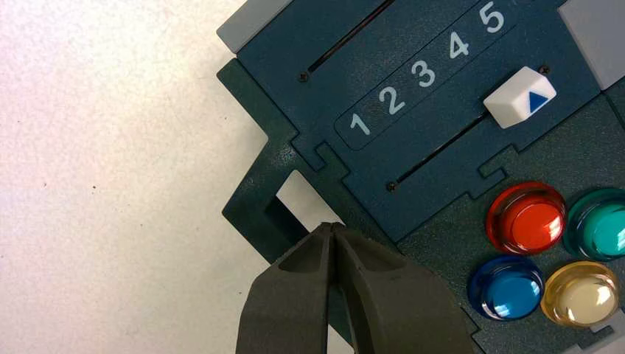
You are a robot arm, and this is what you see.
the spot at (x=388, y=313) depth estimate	3 inches.
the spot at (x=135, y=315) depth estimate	10 inches.
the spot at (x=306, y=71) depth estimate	5 inches.
